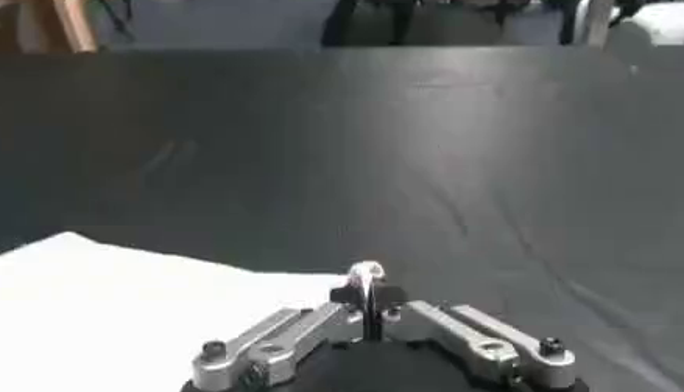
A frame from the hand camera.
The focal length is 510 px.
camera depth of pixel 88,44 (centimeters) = 111
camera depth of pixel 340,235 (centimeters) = 26
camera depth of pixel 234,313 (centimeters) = 22
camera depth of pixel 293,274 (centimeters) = 24
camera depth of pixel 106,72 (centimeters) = 48
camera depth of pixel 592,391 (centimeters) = 19
